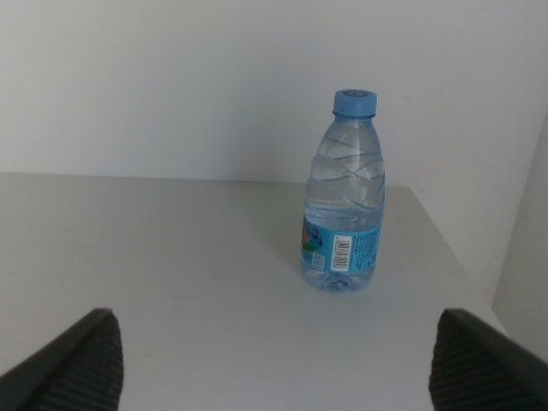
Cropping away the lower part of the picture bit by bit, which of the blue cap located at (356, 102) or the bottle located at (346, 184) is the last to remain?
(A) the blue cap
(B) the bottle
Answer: (A) the blue cap
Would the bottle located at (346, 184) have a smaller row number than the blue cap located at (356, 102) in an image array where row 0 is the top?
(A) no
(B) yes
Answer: (A) no
